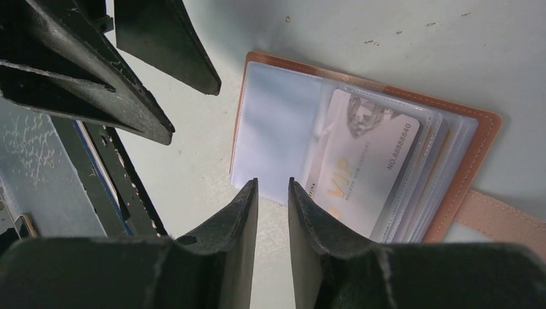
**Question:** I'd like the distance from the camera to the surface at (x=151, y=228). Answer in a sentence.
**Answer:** It's 0.332 m away.

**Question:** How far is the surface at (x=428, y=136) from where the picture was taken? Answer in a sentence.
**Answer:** I'd say 0.130 m.

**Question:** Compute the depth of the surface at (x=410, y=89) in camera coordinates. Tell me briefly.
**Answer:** 0.154 m from the camera.

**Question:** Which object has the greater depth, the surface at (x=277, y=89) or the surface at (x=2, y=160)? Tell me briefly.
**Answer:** Probably the surface at (x=2, y=160).

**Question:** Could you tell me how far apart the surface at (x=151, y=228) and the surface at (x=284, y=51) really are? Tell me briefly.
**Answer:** approx 0.264 m

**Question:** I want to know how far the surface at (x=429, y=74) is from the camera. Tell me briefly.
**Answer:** Close to 0.148 m.

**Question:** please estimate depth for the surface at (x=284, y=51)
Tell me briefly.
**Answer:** Around 0.190 m.

